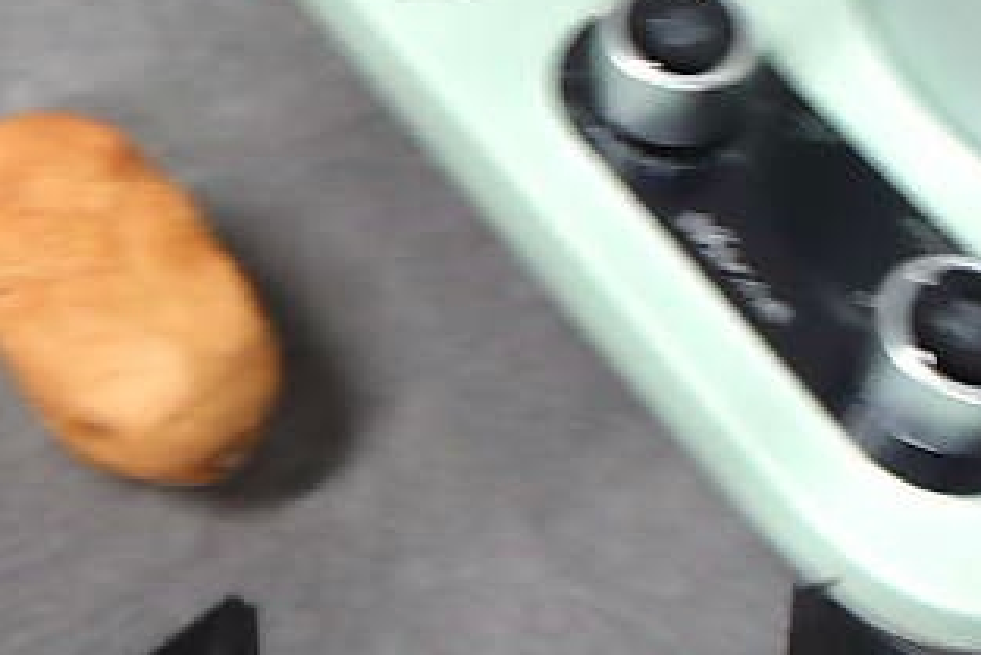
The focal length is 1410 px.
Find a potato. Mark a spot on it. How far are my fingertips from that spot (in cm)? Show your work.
Where the fingertips would meet: pixel (531, 642), depth ≈ 12.3 cm
Potato: pixel (123, 321), depth ≈ 28.6 cm
Forward = object depth - fingertip depth = 28.6 - 12.3 = 16.3 cm
Right of the fingertips ≈ -8.1 cm
Down from the fingertips ≈ -2.6 cm
Distance = sqrt(forward^2 + right^2 + down^2) = sqrt(16.3^2 + (-8.1)^2 + (-2.6)^2) = 18.4 cm
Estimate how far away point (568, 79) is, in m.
0.31
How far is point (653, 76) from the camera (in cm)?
29.0
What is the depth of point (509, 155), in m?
0.30
